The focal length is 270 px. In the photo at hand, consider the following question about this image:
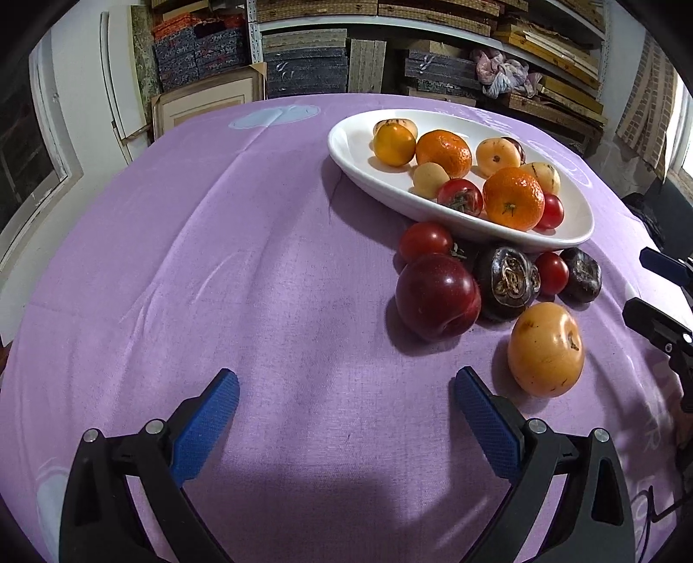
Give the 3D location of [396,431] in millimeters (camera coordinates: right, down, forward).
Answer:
(21, 59, 102)

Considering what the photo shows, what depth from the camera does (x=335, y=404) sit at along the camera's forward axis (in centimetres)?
11.0

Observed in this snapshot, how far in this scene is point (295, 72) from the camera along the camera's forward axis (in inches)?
36.21

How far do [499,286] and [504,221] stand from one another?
6.3 centimetres

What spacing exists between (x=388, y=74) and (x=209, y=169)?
127.9cm

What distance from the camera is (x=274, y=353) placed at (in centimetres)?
12.4

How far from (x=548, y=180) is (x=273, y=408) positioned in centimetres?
25.4

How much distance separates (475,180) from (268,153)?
0.738 ft

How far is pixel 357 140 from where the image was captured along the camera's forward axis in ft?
0.772

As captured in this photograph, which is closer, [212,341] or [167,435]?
[167,435]

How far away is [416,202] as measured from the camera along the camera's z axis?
0.137m

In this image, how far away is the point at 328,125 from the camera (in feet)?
1.074

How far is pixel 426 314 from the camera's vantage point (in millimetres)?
106

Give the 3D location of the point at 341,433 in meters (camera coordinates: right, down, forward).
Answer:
(-0.003, 0.059, 0.102)

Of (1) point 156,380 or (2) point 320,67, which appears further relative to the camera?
(2) point 320,67

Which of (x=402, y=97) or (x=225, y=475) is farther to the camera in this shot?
(x=402, y=97)

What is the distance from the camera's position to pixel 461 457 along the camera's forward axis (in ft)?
0.304
